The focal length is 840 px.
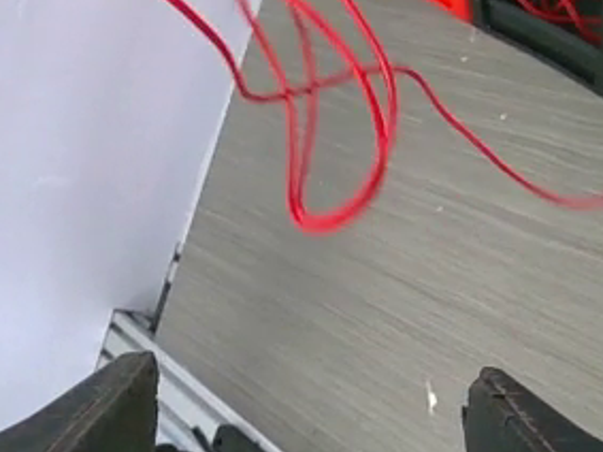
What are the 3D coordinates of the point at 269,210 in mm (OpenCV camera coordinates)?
(-26, -12, 690)

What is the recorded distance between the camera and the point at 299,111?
0.682 metres

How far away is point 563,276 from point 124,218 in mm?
460

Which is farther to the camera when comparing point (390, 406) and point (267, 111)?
point (267, 111)

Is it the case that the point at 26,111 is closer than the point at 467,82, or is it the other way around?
the point at 467,82

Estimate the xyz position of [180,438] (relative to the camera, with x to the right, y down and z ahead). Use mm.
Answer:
(-106, 185, 721)

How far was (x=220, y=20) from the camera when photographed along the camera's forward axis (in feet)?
2.605

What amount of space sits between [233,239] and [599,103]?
13.38 inches

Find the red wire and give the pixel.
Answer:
(331, 124)

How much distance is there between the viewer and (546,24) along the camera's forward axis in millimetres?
471

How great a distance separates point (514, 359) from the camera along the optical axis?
1.636ft

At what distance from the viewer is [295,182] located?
2.207 ft

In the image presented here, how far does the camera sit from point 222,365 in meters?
0.703

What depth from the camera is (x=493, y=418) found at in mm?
124

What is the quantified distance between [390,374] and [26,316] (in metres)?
0.384

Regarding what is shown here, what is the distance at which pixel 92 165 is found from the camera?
77.2 centimetres

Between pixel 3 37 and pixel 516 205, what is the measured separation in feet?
1.426

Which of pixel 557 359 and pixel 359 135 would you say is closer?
pixel 557 359
